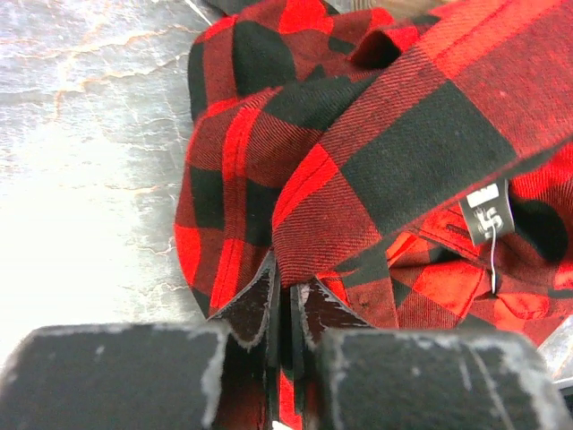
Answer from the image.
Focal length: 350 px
In this picture, how far from the camera is point (306,176) in m?
Approx. 0.119 metres

Report the depth value at point (389,31). Give it in m.
Approx. 0.145 metres

0.1 metres — is point (324,33) closer than that to the camera?
No

the camera and point (266,289) more than 0.06 metres apart?
Yes

Compared with point (421,160), is point (109,35) closer to the camera?
No

Work out how far point (109,35) is from point (492,24). Give it in m.
Approx. 0.218 metres

Please determine how far apart point (306,176) and point (389,31) are. Give it in m.
Approx. 0.077 metres

the depth at point (492,24) in m?
Approx. 0.099 metres

